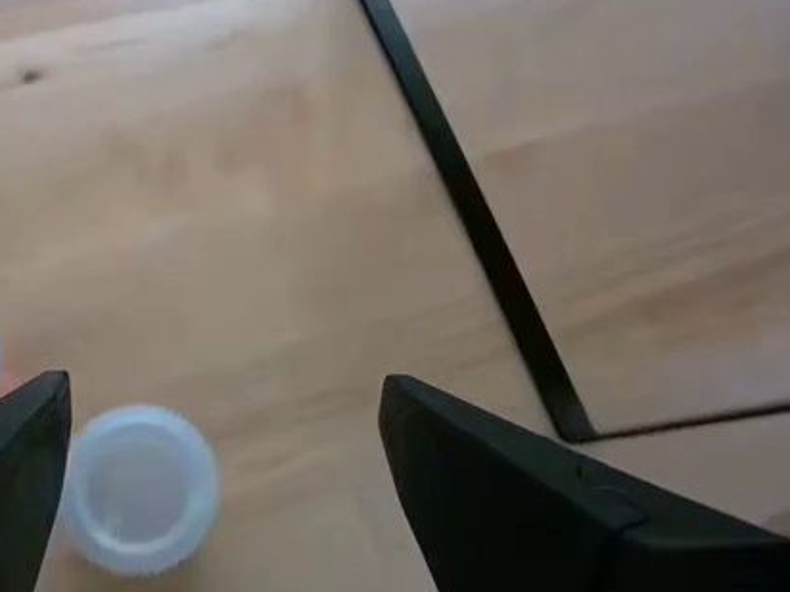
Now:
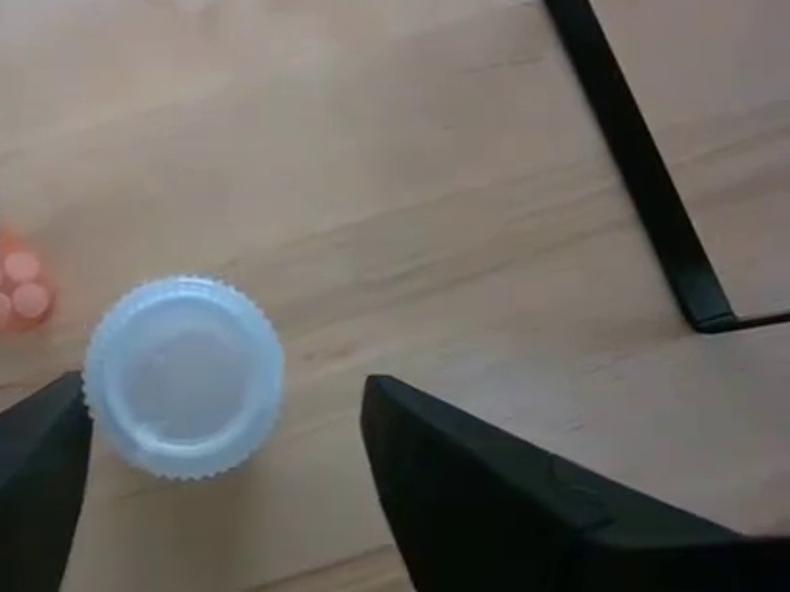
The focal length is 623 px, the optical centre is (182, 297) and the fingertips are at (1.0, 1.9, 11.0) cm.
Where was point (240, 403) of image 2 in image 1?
[181, 511]
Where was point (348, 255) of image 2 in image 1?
[281, 376]
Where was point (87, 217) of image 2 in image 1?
[61, 340]
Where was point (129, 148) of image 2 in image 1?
[98, 280]
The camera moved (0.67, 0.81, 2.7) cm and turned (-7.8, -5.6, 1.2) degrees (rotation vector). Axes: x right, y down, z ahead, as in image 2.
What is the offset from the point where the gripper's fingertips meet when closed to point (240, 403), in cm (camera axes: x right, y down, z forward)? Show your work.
Same point in image 1: (181, 511)
Lens distortion: small
Corrected for the turn = (181, 511) rotated by (7.8, 5.6, -1.2) degrees = (245, 420)
Disparity in y = 420 - 403 = 17 px
Pixels from centre = 420 - 297 = 123 px
Depth = (focal length * move down - pixels from centre * move ahead) / disparity = (623 * 0.81 - 123 * 2.7) / 17 = (504.63 - 332.1) / 17 = 172.53 / 17 = 10.1 cm
Right of the camera = (x - centre x) * depth / focal length = (240 - 182) * 10.1 / 623 = 0.9 cm
Down from the camera = (y - centre y) * depth / focal length = (403 - 297) * 10.1 / 623 = 1.7 cm
Offset = (right, down, depth) - fingertips = (0.9, 1.7, 10.1) - (1.0, 1.9, 11.0) = (-0.1, -0.2, -0.9) cm
Between the fingers? yes
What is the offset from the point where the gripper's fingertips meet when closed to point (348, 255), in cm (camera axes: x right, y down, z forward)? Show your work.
Same point in image 1: (281, 376)
Lens distortion: small
Corrected for the turn = (281, 376) rotated by (7.8, 5.6, -1.2) degrees = (344, 289)
Disparity in y = 289 - 255 = 34 px
Pixels from centre = 289 - 297 = -8 px
Depth = (focal length * move down - pixels from centre * move ahead) / disparity = (623 * 0.81 - (-8) * 2.7) / 34 = (504.63 - (-21.6)) / 34 = 526.23 / 34 = 15.5 cm
Right of the camera = (x - centre x) * depth / focal length = (348 - 182) * 15.5 / 623 = 4.1 cm
Down from the camera = (y - centre y) * depth / focal length = (255 - 297) * 15.5 / 623 = -1.0 cm
Offset = (right, down, depth) - fingertips = (4.1, -1.0, 15.5) - (1.0, 1.9, 11.0) = (3.1, -2.9, 4.5) cm
Between the fingers? no
